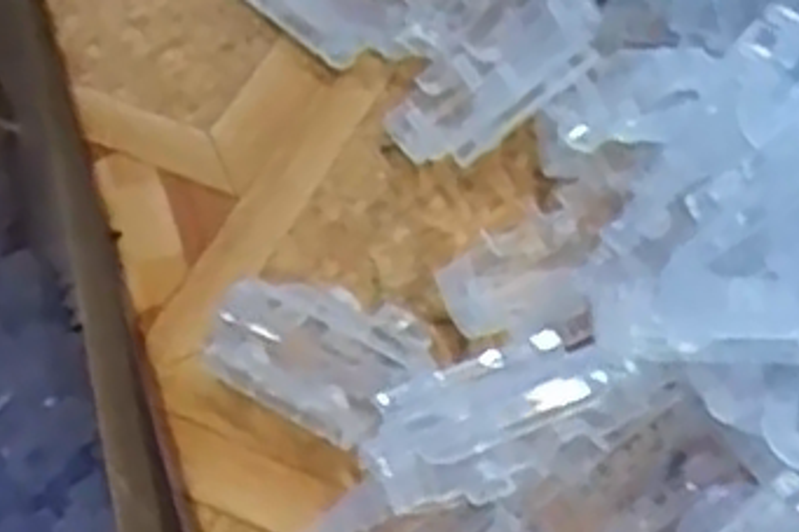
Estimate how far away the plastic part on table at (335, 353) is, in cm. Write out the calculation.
Edge pixels: (233, 285), (405, 381)
Real span ≈ 5.2 cm
Span in pixels = √((405 - 233)² + (381 - 285)²) = 197 px
Focal length ≈ 1410 px
Depth = focal length × real span / span in pixels = 1410 × 5.2 / 197 = 37.2 cm
